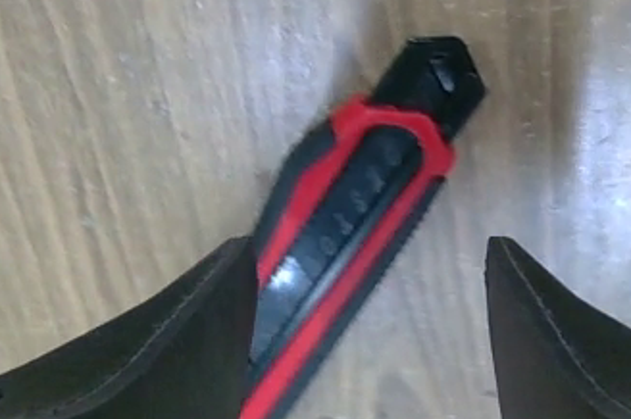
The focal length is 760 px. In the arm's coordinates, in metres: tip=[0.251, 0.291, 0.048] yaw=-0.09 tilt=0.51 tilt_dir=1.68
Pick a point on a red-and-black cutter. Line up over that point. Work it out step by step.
Red-and-black cutter: at (358, 181)
Where the gripper would land: (380, 217)
Gap right in the image ≈ -0.005 m
Gap up in the image ≈ 0.008 m
Image right, in the arm's axes = (cos(yaw), sin(yaw)) = (cos(-0.09), sin(-0.09)) = (0.996, -0.090)
Image up, in the arm's axes = (-sin(yaw), cos(yaw)) = (0.090, 0.996)
Move = gap right × image right + gap up × image up = -0.005 × (0.996, -0.090) + 0.008 × (0.090, 0.996) = (-0.004, 0.008) m
Target = tip + move = (0.251, 0.291) + (-0.004, 0.008) = (0.247, 0.299) m
Length of the move = √((-0.004)² + 0.008²) = 0.009 m
Lined up before moving (within 0.02 m)? 0.009 < 0.02, so yes
